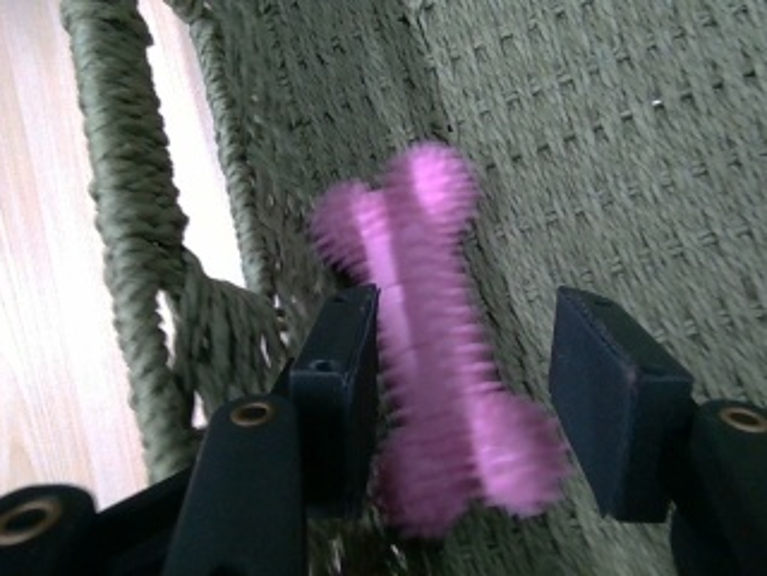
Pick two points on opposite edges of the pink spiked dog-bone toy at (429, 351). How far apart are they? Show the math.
Real span: about 9.8 cm
Endpoints: (375, 193), (479, 497)
Apparent span = sqrt((479 - 375)^2 + (497 - 193)^2) = 321 px
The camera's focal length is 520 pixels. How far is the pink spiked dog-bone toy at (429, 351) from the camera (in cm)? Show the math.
Depth = focal length * real span / apparent span = 520 * 9.8 / 321 = 15.9 cm
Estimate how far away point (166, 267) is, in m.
0.090
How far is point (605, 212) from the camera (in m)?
0.182
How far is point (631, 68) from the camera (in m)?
0.186
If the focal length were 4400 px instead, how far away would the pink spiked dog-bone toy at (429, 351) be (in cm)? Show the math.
Depth = focal length * real span / apparent span = 4400 * 9.8 / 321 = 134.3 cm
